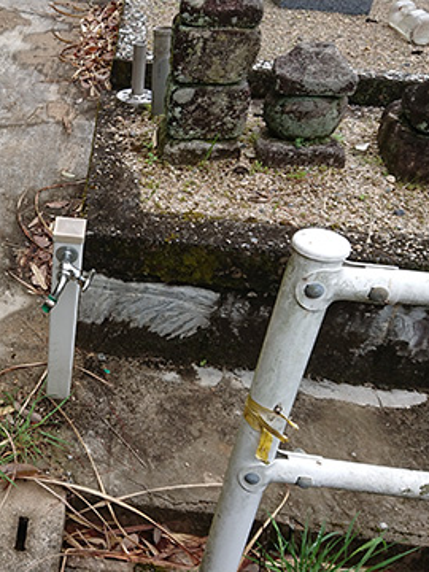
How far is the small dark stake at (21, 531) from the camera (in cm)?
185.3
